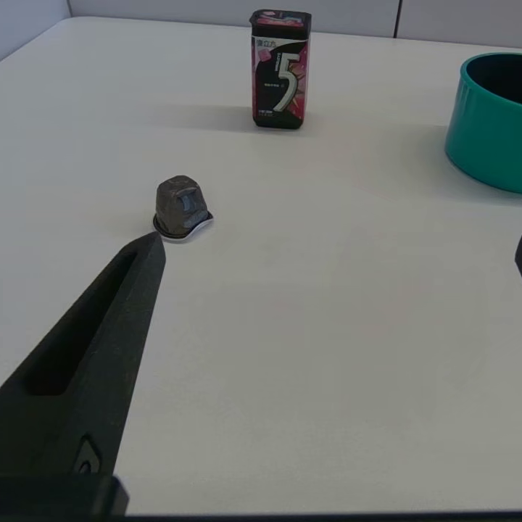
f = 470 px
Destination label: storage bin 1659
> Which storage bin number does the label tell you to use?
1659
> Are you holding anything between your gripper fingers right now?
No
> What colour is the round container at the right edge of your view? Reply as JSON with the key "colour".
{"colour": "teal green"}
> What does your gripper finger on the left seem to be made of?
Black plastic
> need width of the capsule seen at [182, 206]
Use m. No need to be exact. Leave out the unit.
0.03
